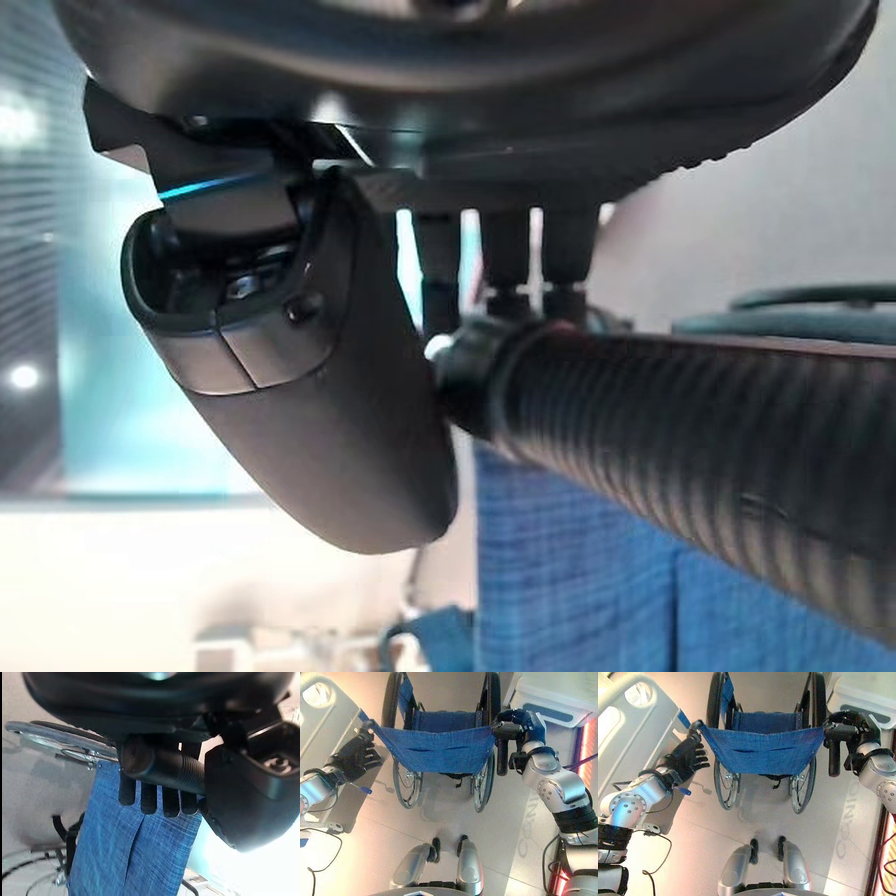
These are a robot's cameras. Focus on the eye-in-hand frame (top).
- Quick one: depth of the spot at pixel (x=655, y=21)?
- 4.4 cm
- Depth estimate for the spot at pixel (x=371, y=527), please.
- 8.7 cm
- camera distance: the spot at pixel (x=215, y=427) less than the spot at pixel (x=641, y=630)?
- Yep
- How much farther from the viewer is the spot at pixel (x=491, y=216) than the spot at pixel (x=190, y=317)?
- 5.2 cm
- Need depth of the spot at pixel (x=671, y=343) from the camera.
- 6.3 cm
- Between the spot at pixel (x=671, y=343) and the spot at pixel (x=371, y=527), what's the distance?
- 6.6 cm
